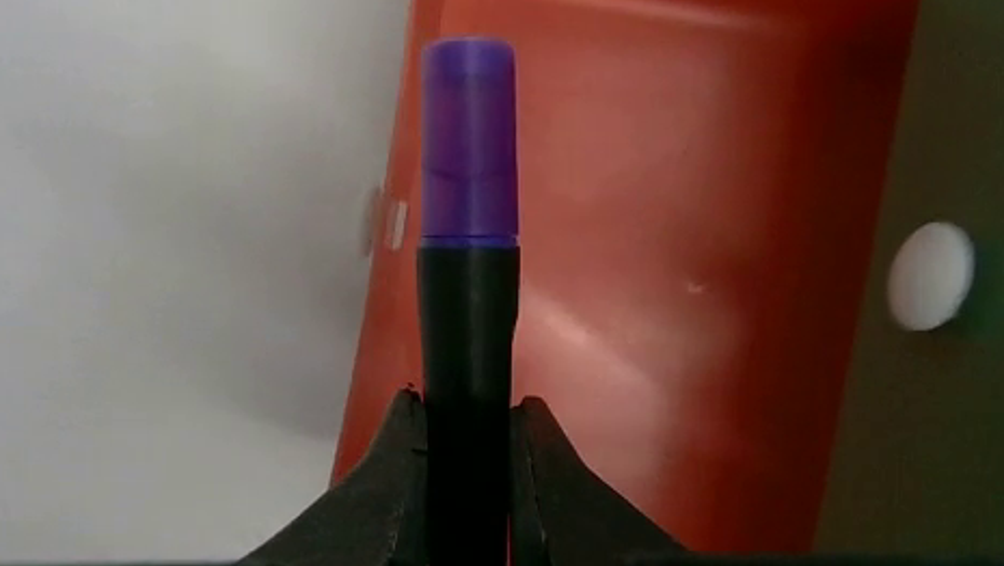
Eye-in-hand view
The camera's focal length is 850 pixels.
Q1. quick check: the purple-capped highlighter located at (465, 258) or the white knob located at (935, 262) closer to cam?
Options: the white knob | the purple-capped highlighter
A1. the purple-capped highlighter

